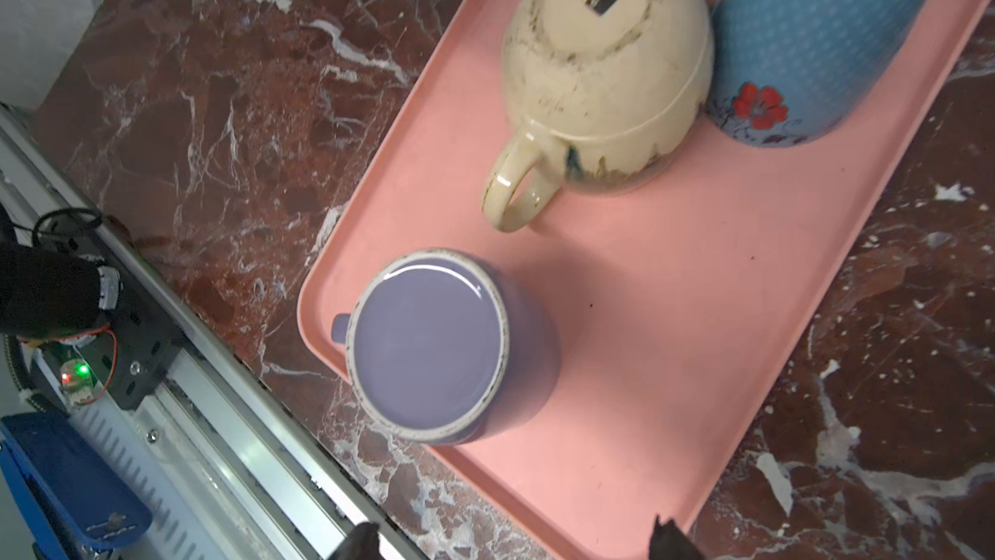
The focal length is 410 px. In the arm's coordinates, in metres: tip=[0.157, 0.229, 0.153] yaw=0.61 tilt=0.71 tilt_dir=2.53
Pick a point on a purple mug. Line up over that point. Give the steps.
Purple mug: pixel (428, 350)
Where the gripper would land: (579, 454)
Gap right in the picture ~ -0.048 m
Gap up in the picture ~ 0.048 m
Picture right, in the arm's axes = (cos(yaw), sin(yaw)) = (cos(0.61), sin(0.61)) = (0.820, 0.573)
Picture up, in the arm's axes = (-sin(yaw), cos(yaw)) = (-0.573, 0.820)
Move = gap right * picture right + gap up * picture up = -0.048 * (0.820, 0.573) + 0.048 * (-0.573, 0.820) = (-0.067, 0.012) m
Goal = tip + move = (0.157, 0.229) + (-0.067, 0.012) = (0.090, 0.241) m
Distance to move = sqrt((-0.067)**2 + 0.012**2) = 0.068 m
Lined up to begin with (within 0.02 m)? 0.068 >= 0.02, so no
